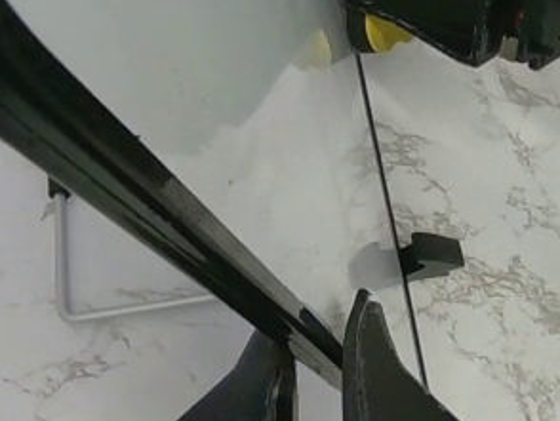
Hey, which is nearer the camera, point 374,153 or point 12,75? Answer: point 12,75
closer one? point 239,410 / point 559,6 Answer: point 239,410
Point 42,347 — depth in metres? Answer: 0.329 metres
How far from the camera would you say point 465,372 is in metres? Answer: 0.323 metres
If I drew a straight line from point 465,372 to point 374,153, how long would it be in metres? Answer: 0.114 metres
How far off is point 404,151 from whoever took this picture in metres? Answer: 0.373 metres
